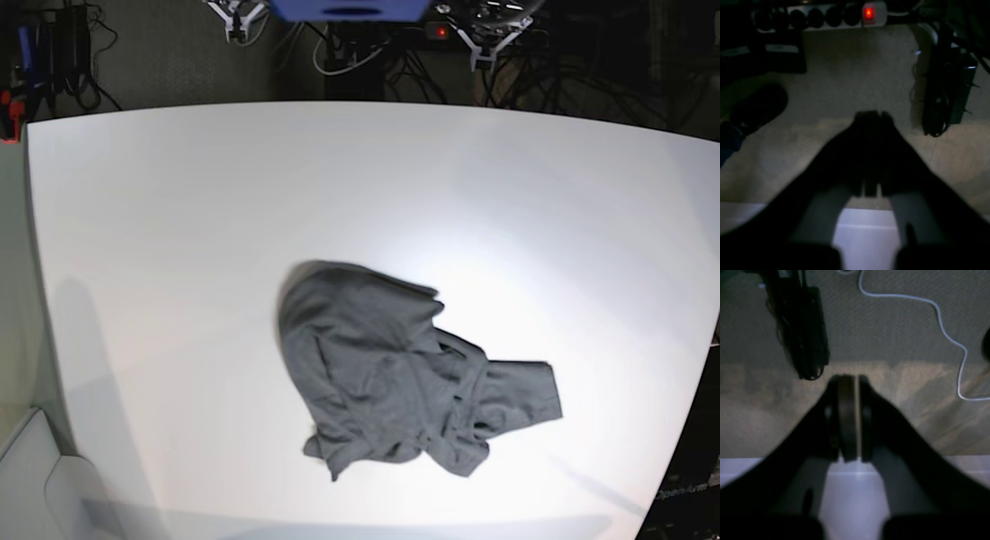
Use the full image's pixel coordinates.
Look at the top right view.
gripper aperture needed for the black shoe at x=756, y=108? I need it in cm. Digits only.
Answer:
10.2
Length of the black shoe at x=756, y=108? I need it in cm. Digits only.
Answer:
19.3
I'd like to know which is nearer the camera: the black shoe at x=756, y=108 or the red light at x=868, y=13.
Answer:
red light
